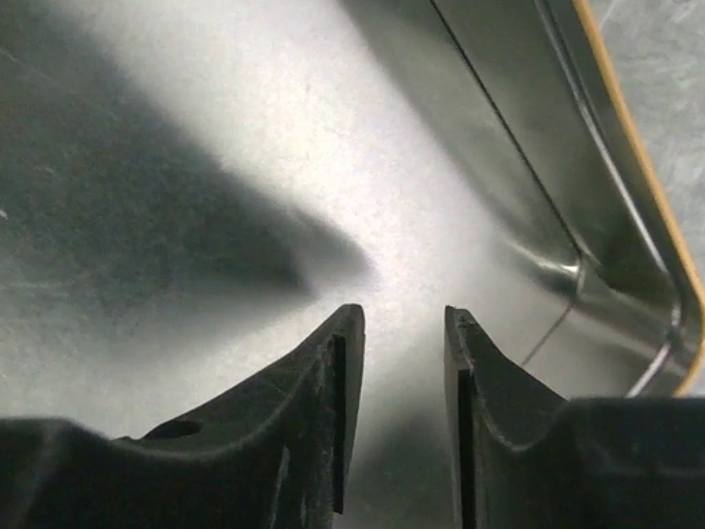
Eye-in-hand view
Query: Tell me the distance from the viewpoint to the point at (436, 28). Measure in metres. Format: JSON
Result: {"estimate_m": 0.153}
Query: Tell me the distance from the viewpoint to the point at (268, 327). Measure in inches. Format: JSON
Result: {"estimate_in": 6.3}
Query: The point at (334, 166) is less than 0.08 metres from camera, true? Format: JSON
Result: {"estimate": false}
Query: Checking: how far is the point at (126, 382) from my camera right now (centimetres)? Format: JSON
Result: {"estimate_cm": 14.6}
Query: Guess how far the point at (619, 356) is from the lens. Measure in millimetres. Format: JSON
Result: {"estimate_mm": 178}
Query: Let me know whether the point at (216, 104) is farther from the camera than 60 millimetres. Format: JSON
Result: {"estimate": true}
